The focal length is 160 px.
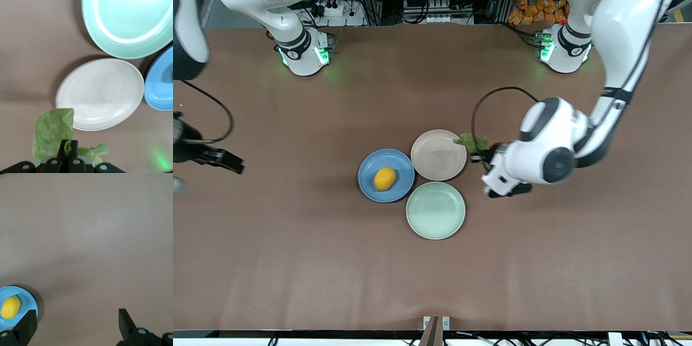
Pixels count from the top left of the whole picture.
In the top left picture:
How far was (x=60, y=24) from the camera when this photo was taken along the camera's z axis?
10.85 inches

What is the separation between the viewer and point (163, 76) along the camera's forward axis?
392mm

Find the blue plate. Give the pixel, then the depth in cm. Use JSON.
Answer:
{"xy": [162, 93], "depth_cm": 42.1}

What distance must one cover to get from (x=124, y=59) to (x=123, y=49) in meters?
0.037

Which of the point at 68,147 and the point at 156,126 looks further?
the point at 156,126

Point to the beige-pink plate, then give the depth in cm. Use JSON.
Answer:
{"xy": [101, 93], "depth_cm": 36.9}

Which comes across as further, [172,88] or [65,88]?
[172,88]

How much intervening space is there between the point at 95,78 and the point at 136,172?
1.687ft

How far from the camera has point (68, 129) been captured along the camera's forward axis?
152mm

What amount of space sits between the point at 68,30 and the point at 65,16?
2.2cm

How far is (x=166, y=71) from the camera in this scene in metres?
0.385

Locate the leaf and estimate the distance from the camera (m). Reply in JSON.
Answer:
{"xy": [51, 133], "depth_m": 0.154}

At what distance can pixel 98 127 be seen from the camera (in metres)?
0.413

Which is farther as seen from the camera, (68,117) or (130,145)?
(130,145)

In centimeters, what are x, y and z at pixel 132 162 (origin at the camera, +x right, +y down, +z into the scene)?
(17.2, 28.1, 60.0)

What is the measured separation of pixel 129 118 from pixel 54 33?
0.302 metres

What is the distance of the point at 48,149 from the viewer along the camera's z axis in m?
0.160

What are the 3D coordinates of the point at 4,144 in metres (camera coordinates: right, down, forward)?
(-0.211, 0.151, 0.403)

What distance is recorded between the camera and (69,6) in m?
0.264

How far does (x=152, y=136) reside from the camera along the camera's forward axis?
1.741 feet
